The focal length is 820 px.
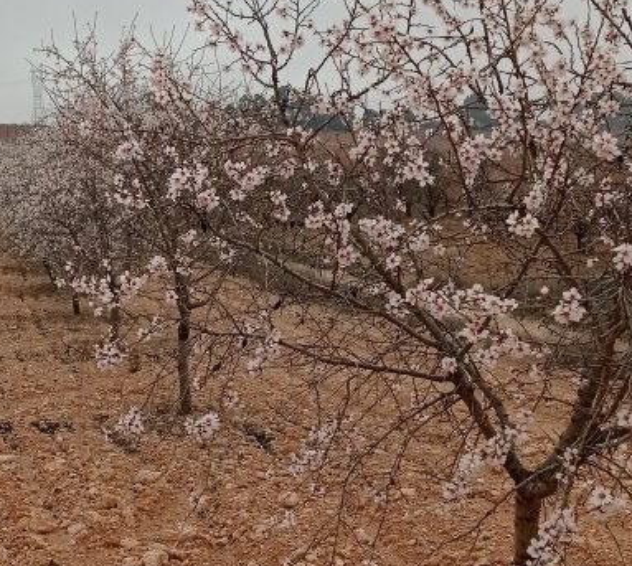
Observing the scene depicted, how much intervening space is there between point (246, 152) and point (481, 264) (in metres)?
1.95

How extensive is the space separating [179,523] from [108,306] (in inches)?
152

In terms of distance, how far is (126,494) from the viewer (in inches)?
368

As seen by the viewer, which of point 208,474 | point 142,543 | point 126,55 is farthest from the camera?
point 126,55

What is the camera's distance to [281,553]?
318 inches

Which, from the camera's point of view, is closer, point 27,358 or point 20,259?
point 27,358

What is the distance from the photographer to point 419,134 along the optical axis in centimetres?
566

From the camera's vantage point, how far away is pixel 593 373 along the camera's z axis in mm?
5274

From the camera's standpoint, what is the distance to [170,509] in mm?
9105

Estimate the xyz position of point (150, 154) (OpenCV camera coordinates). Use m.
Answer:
(-1.91, -1.49, 9.25)

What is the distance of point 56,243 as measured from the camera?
71.1 ft

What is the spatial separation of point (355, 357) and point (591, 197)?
1.87 metres

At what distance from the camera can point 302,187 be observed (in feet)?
18.2

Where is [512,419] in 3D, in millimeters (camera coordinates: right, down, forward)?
(1091, 770, 4884)

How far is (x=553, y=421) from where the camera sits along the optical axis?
13596 mm

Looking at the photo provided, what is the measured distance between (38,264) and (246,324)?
25.8 meters

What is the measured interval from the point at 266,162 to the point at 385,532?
417 cm

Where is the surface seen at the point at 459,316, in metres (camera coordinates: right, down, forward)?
(0.77, 0.18, 4.66)

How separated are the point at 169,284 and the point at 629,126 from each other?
3.75m

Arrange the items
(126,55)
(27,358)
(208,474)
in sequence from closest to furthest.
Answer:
(208,474), (126,55), (27,358)

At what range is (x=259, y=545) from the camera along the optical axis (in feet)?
27.1

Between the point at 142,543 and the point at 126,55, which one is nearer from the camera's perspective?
the point at 142,543

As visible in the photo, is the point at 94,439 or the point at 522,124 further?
the point at 94,439
